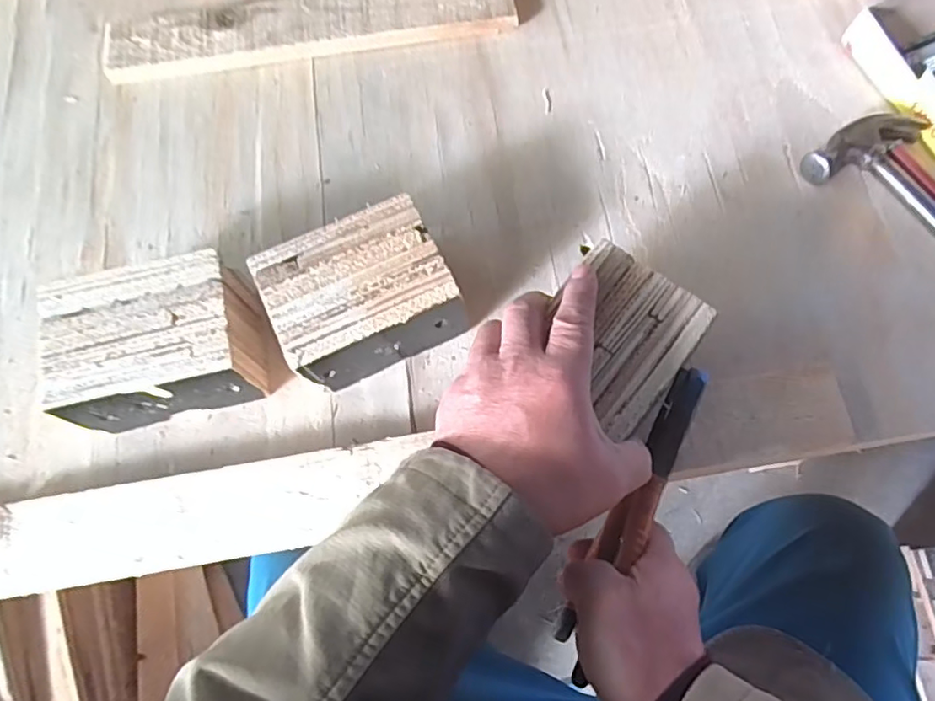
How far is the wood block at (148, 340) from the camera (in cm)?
42.5
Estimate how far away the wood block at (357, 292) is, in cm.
43.2
